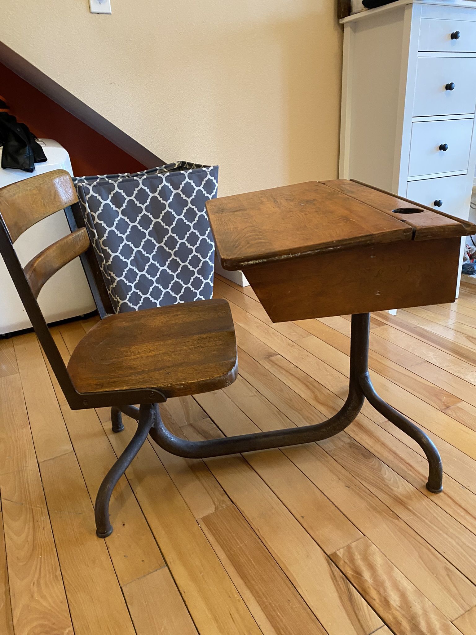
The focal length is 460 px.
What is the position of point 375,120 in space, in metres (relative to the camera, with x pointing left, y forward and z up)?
(-0.69, 2.31, 0.99)

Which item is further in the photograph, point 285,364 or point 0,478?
point 285,364

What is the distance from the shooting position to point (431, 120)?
2.10m

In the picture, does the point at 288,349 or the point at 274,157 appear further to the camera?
the point at 274,157

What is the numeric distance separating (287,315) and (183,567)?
24.6 inches

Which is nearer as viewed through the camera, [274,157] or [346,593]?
[346,593]

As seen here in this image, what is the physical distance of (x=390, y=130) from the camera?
2.20m

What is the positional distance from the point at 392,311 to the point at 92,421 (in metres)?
1.47

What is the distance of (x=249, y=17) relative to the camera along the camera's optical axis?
86.9 inches

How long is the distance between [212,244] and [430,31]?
4.29 feet

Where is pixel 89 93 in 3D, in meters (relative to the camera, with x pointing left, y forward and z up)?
(0.65, 2.00, 0.98)

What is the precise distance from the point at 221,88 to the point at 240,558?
2.07 metres

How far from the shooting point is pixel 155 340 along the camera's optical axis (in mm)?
1163

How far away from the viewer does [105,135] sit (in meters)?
2.31

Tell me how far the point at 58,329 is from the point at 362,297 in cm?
179

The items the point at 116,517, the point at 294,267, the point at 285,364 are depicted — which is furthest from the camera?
the point at 285,364

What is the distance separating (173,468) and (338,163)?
2010 mm

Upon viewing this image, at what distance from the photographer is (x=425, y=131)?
6.91 feet

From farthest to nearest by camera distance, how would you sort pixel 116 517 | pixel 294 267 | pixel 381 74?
pixel 381 74
pixel 116 517
pixel 294 267

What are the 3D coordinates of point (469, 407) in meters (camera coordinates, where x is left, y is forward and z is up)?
(-0.75, 1.49, -0.29)

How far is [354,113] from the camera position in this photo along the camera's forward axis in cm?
247

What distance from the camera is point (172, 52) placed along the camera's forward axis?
2.11 meters

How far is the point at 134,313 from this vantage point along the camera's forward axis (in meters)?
1.33
